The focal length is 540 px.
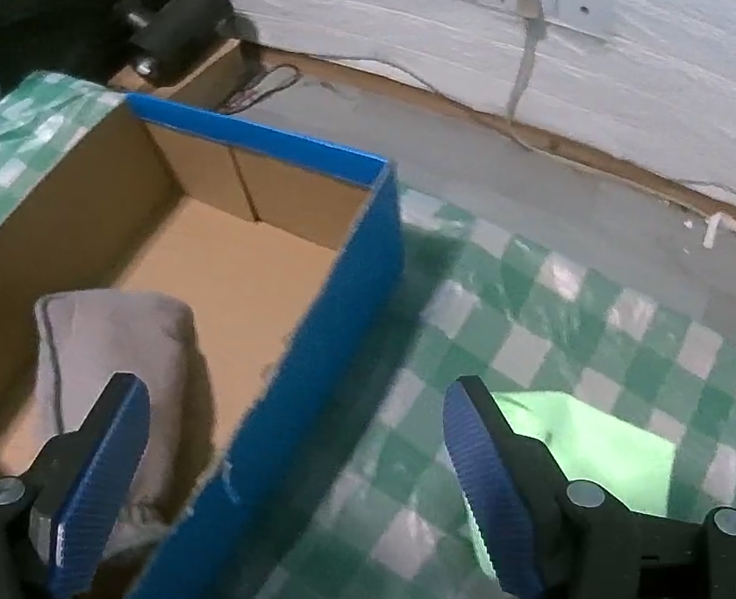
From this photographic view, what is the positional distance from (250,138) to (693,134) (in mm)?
752

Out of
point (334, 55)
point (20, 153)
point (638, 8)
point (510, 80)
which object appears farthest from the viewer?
point (334, 55)

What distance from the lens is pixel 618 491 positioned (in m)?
0.31

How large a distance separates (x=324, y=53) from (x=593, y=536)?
3.567 ft

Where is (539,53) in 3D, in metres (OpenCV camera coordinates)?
(0.288, -0.386, 0.780)

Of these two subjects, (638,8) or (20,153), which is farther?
(638,8)

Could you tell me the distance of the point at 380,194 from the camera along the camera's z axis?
0.28 meters

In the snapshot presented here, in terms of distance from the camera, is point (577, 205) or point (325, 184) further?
point (577, 205)

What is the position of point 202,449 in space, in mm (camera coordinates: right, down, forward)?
(-106, 100, 334)

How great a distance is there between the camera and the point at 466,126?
97.0 centimetres

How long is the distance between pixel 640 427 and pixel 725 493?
88 millimetres

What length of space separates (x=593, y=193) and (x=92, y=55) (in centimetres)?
96.1

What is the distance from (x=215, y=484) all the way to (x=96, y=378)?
5.05 inches

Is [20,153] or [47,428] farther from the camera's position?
[20,153]

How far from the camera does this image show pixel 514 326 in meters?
0.35

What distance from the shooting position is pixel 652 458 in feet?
1.03

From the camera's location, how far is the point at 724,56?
0.60 m

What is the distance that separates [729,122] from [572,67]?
27.7 centimetres

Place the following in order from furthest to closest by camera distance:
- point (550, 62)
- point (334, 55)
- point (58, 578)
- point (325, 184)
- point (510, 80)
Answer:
1. point (334, 55)
2. point (510, 80)
3. point (550, 62)
4. point (325, 184)
5. point (58, 578)

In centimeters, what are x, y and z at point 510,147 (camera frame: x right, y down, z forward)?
(26.4, -26.9, 93.8)

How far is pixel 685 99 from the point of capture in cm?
69.9

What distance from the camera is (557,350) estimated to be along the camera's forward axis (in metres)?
0.35

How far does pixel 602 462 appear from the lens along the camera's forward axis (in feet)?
1.04
